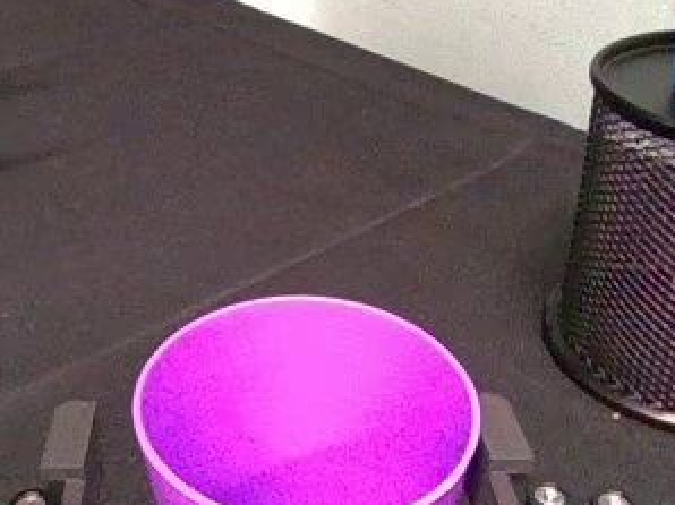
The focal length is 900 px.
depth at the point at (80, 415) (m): 0.155
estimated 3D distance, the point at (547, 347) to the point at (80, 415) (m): 0.202
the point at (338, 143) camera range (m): 0.452
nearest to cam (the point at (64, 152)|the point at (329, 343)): point at (329, 343)
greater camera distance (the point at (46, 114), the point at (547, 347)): point at (46, 114)
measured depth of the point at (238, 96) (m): 0.502
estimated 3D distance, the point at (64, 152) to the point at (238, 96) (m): 0.112
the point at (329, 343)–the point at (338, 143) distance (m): 0.284
